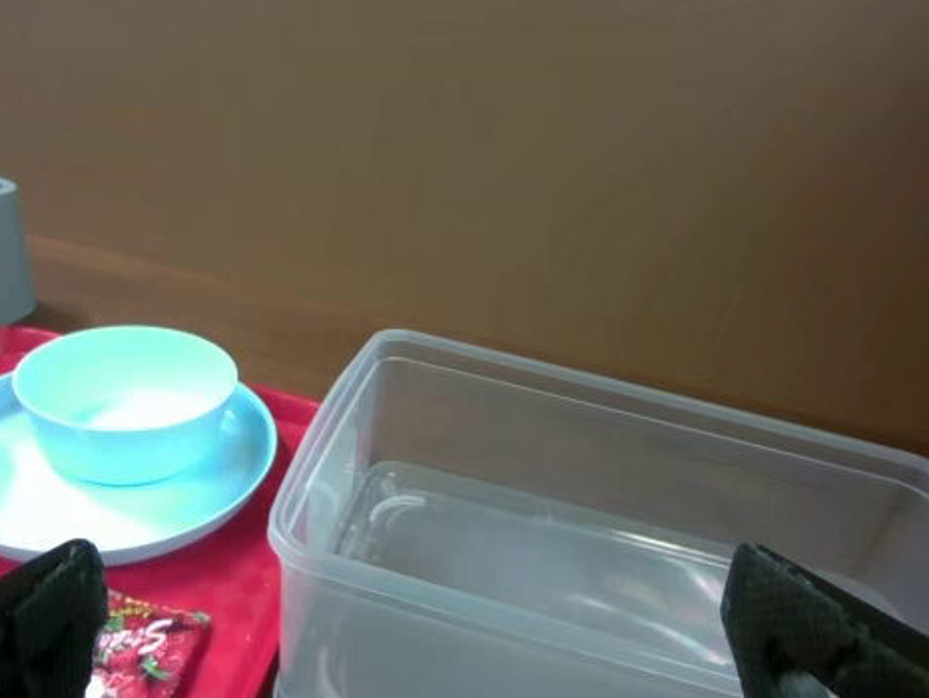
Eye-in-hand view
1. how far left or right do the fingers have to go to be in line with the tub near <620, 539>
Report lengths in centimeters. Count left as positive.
-11.9
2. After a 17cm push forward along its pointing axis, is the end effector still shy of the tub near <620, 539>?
Yep.
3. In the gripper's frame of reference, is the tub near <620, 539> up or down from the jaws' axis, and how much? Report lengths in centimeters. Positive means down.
19.2
